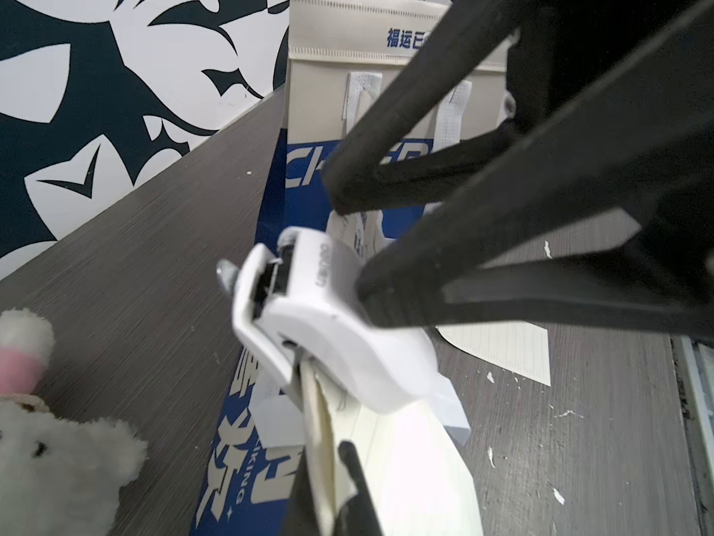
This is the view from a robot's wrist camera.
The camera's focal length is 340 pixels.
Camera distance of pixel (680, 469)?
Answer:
355 millimetres
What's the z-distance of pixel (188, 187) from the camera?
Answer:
479 millimetres
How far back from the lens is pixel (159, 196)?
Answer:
456 millimetres
